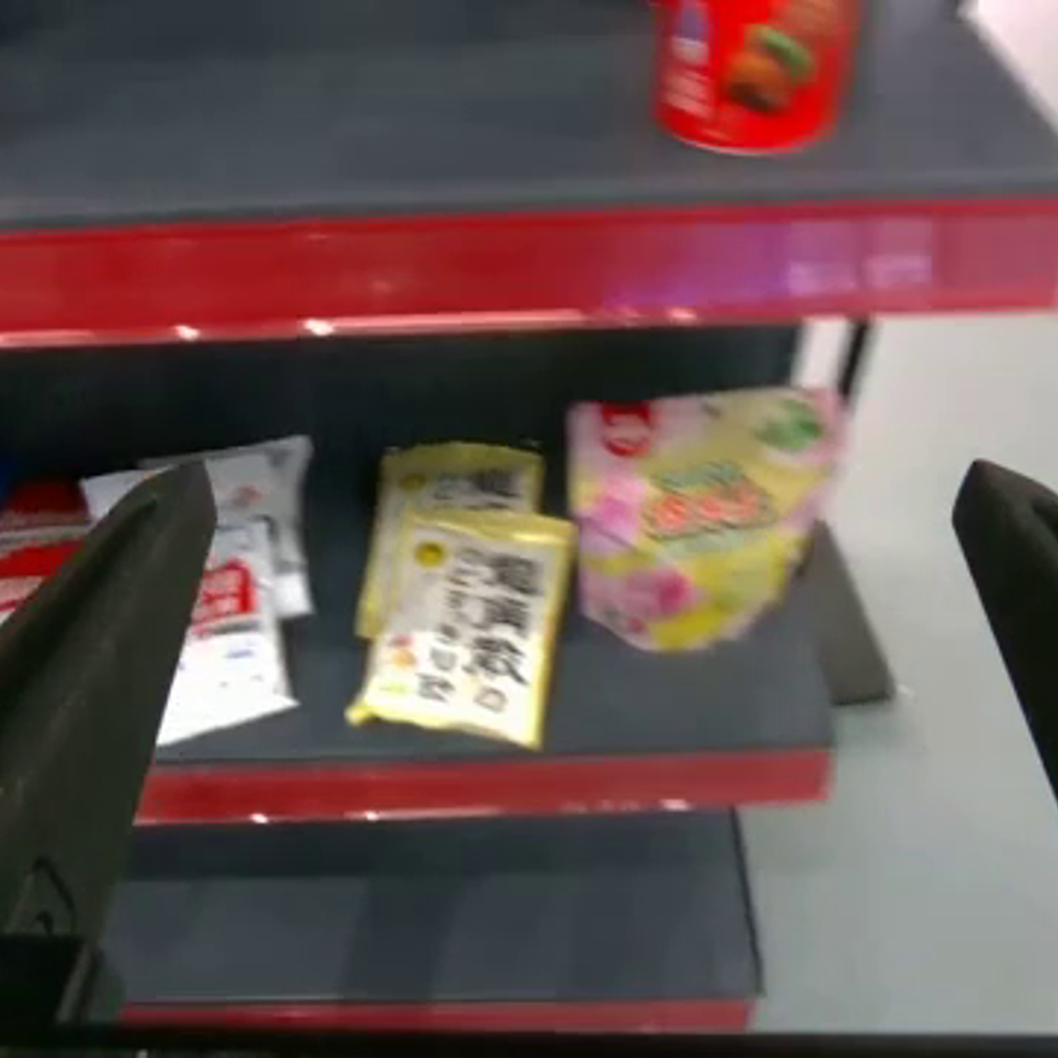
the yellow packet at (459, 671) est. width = 12.3 cm.
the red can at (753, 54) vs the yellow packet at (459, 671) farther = The yellow packet.
